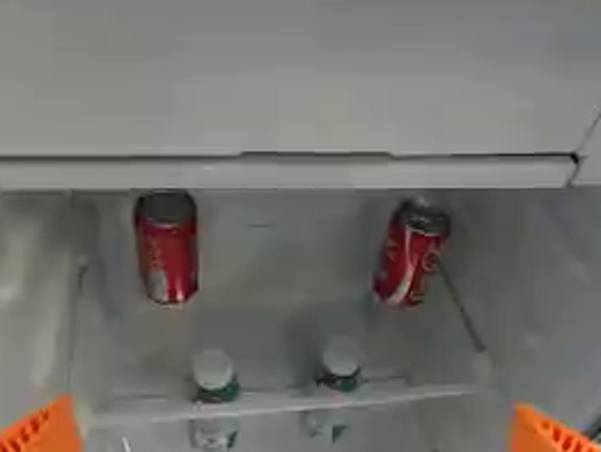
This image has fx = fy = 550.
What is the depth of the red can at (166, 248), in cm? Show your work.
Actual size: about 5.5 cm
Edges: (136, 248), (198, 248)
Apparent size = 198 - 136 = 62 px
Distance from the camera = focal length * actual size / apparent size = 550 * 5.5 / 62 = 48.8 cm
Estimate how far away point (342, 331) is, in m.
0.738
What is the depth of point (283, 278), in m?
0.715
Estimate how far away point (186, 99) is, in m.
0.255
